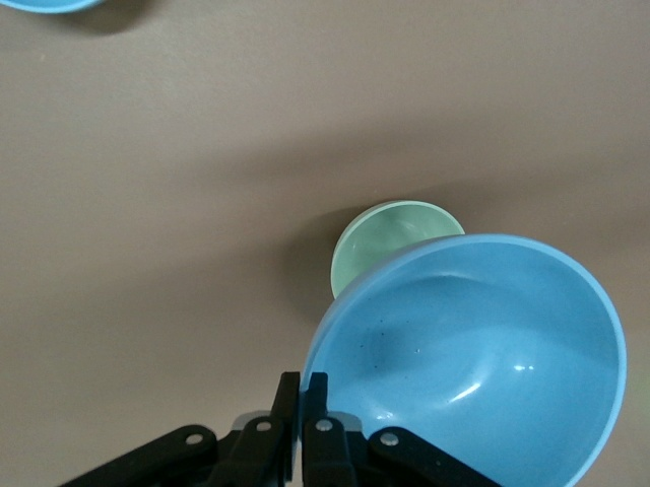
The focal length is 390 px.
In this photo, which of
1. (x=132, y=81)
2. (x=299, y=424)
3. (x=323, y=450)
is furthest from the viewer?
(x=132, y=81)

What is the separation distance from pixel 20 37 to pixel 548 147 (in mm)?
476

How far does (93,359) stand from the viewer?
0.400m

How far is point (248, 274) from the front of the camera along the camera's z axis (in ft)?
1.302

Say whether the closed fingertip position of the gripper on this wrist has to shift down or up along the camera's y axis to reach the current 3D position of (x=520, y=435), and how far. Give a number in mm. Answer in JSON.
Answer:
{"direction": "down", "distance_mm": 22}

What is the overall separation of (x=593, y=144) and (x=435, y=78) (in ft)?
0.635

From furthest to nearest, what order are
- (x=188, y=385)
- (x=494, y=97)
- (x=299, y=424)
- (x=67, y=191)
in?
(x=188, y=385) → (x=494, y=97) → (x=67, y=191) → (x=299, y=424)

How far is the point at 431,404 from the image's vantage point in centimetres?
18.5

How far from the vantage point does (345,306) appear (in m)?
0.140

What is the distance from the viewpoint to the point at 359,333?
0.552 feet

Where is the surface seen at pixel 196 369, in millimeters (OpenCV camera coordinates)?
(-143, 132, 425)

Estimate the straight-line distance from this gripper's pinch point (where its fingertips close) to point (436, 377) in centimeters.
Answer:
6.4

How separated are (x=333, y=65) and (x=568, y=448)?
31.7 cm

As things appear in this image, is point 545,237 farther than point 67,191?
Yes

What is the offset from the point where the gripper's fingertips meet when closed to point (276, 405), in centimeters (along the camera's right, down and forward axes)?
(-0.7, -0.9, -3.1)

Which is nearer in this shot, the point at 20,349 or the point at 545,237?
the point at 20,349

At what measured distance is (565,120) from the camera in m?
0.395

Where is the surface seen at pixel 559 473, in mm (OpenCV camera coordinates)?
(96, 94, 162)

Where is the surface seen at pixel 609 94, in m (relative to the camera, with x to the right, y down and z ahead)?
(0.284, -0.154, 0.393)

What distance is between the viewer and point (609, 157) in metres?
0.419

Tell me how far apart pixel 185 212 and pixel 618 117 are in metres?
0.446

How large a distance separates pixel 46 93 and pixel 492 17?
0.383 meters

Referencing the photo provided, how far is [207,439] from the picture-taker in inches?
4.31

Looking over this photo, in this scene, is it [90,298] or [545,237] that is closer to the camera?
[90,298]

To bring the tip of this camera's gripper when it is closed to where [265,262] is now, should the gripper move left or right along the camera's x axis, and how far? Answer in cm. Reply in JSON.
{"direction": "left", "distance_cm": 5.2}

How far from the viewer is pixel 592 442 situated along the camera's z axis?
0.517 ft

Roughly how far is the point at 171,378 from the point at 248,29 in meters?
0.353
